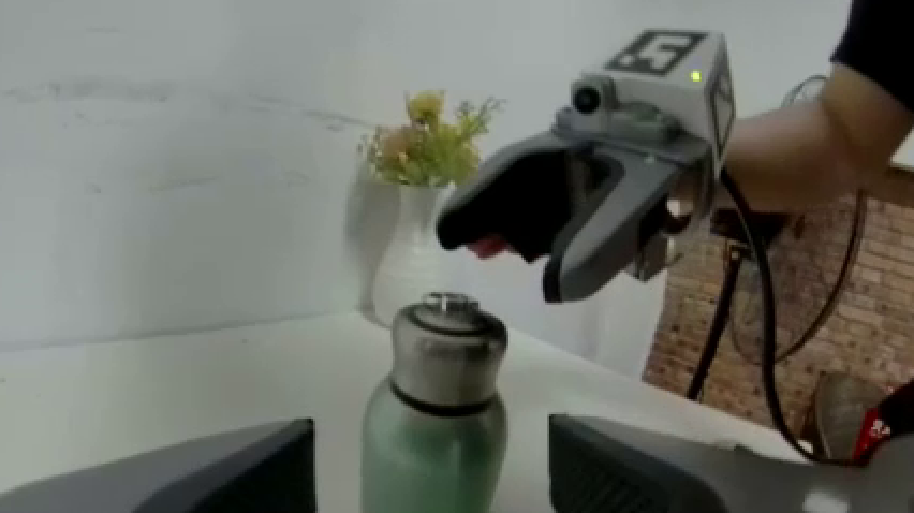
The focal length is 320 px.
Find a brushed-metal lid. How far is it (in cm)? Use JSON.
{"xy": [447, 350], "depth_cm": 11.9}
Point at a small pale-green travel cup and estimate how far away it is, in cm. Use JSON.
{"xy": [434, 473], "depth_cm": 12.0}
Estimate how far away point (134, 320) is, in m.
0.309
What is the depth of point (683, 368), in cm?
121.3
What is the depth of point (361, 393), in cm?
29.4
